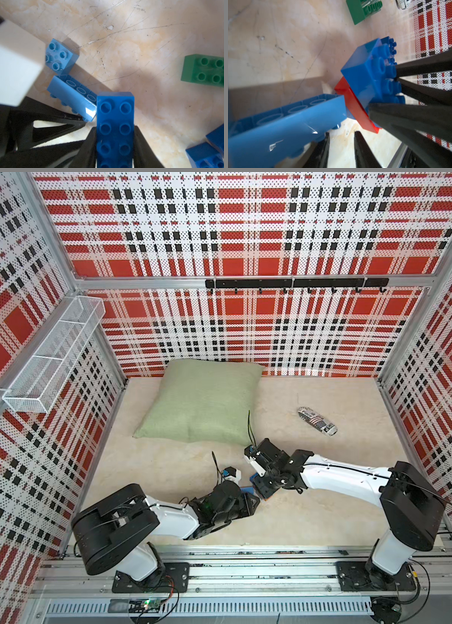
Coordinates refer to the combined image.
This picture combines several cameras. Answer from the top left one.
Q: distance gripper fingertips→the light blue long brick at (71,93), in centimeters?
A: 6.2 centimeters
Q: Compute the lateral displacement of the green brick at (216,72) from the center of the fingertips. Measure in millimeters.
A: Right by 117 millimeters
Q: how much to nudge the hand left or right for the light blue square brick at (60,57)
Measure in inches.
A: Left by 2.6 inches
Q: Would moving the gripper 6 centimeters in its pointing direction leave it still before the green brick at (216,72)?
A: No
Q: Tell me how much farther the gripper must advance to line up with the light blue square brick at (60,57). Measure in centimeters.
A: 5.6 centimeters
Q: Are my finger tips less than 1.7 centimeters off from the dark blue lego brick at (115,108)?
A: No
